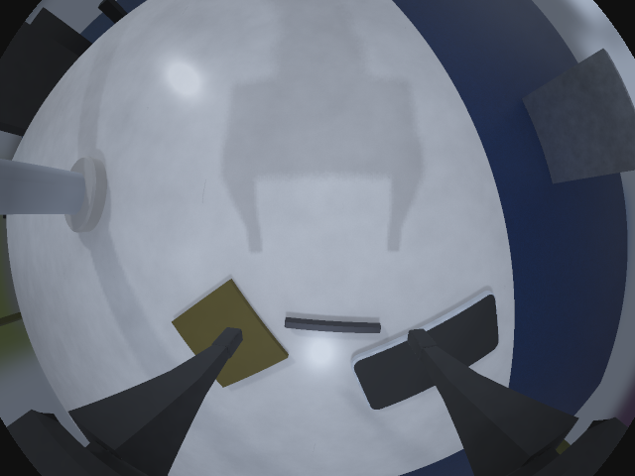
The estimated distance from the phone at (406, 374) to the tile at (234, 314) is 6.1 inches.
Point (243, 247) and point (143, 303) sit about 5.1 inches from each other.
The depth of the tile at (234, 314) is 6.5 inches.
